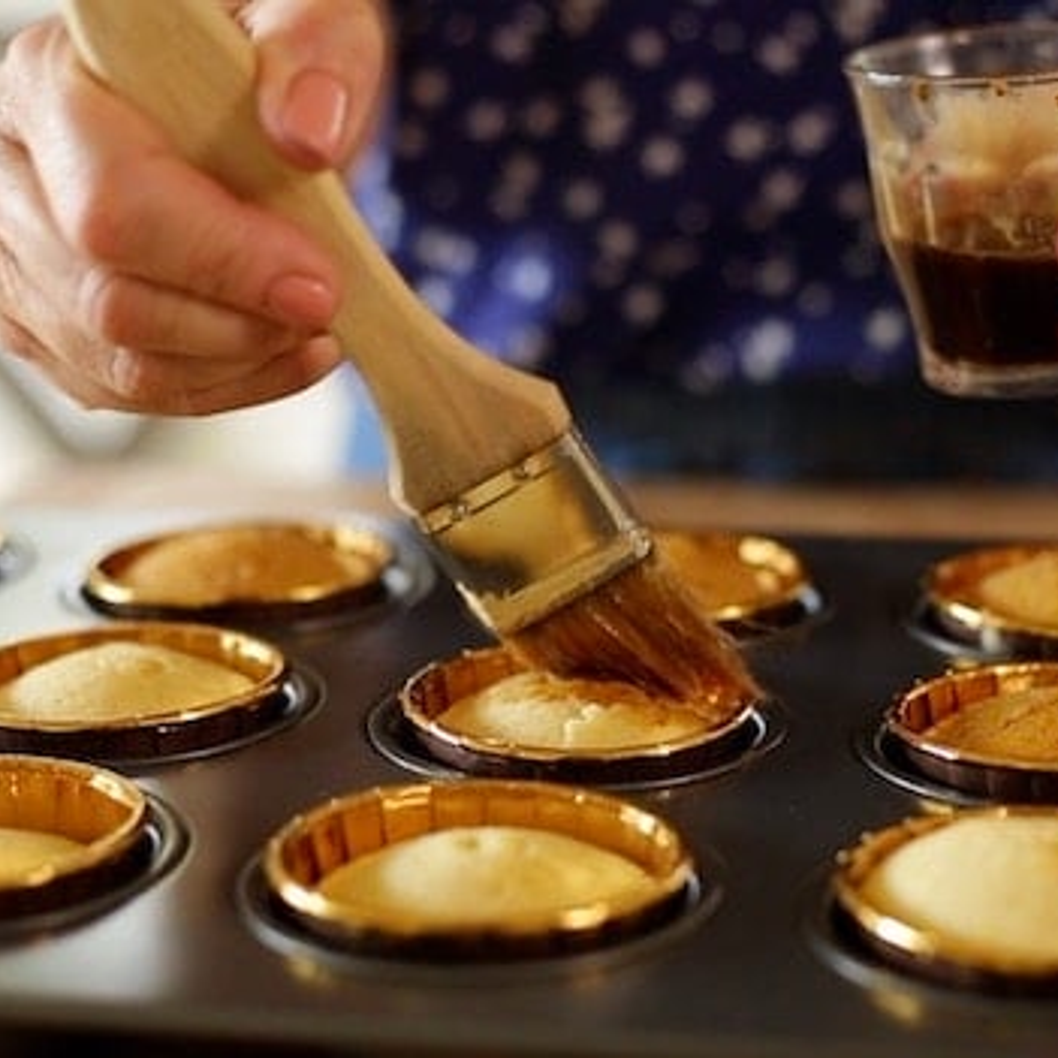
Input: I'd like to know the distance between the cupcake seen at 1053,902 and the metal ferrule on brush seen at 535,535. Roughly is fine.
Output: 13 cm
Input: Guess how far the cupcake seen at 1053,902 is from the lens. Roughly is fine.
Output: 66 cm
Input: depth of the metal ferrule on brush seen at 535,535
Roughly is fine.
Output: 73 cm
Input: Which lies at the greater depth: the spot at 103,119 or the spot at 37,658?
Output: the spot at 37,658
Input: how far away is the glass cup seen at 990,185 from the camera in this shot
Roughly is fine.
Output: 78 cm
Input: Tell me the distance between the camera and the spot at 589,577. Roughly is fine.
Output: 73 cm
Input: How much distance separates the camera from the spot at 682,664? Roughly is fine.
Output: 75 cm
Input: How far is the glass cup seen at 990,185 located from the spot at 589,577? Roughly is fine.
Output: 12 cm
